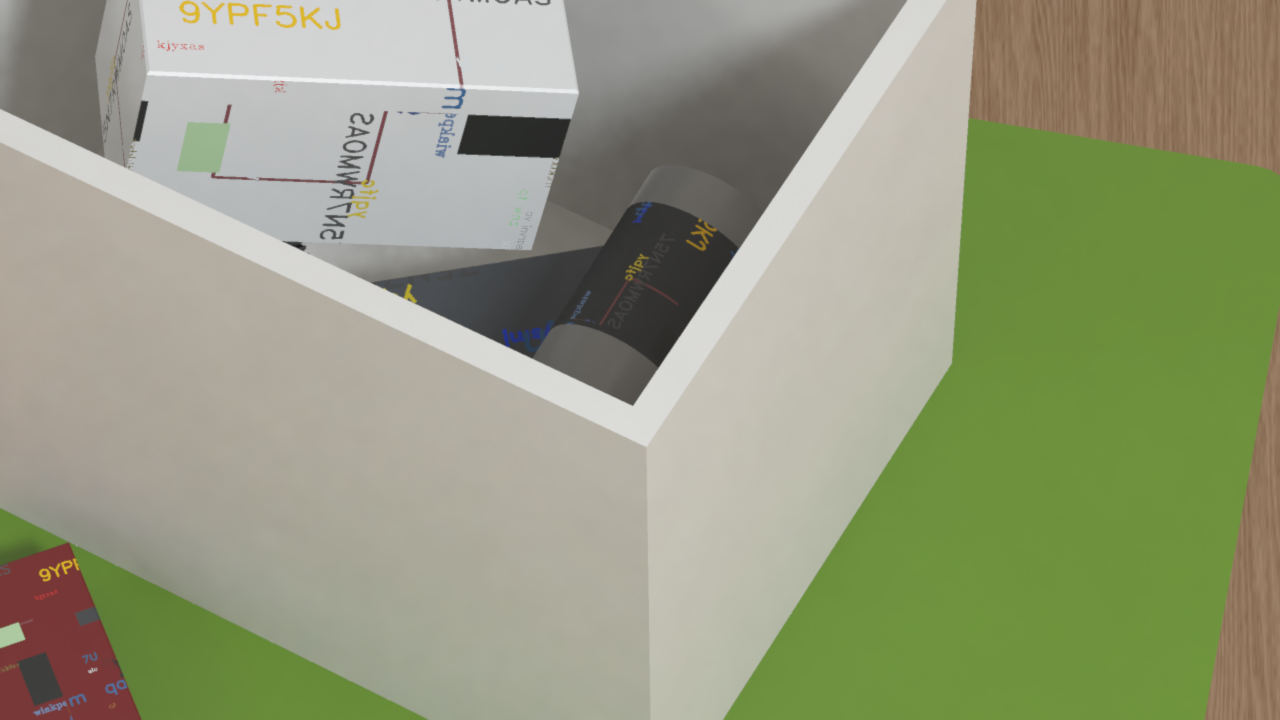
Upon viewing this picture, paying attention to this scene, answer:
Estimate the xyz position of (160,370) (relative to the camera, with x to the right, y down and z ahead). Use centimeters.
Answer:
(-14.4, 0.3, 166.7)

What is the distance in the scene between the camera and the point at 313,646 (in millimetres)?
1758

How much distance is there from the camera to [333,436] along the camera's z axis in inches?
64.65

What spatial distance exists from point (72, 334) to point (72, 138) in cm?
18.5

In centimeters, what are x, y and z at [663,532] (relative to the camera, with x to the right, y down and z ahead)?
(0.7, 5.0, 160.2)

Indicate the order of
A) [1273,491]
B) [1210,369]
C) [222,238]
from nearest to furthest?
1. [222,238]
2. [1210,369]
3. [1273,491]

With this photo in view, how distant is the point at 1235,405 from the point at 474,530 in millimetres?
303

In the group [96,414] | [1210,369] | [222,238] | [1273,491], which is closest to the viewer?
[222,238]

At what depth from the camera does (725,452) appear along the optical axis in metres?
1.626

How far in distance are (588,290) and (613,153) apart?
0.415 feet

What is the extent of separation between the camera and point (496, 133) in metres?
1.675

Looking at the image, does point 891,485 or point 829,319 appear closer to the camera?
point 829,319

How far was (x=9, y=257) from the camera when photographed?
1662 millimetres

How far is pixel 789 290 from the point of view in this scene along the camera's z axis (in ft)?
5.296

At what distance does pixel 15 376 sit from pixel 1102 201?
0.381 meters

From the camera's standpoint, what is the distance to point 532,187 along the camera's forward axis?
5.566 ft

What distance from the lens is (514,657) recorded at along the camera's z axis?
169.1 cm

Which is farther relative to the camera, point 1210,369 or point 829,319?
point 1210,369

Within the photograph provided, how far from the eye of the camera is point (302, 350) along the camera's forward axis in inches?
63.43

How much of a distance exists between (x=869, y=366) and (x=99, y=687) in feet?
0.851

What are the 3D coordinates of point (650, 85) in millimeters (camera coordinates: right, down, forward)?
(3, -88, 1775)

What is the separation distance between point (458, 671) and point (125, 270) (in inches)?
7.01

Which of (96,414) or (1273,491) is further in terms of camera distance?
(1273,491)
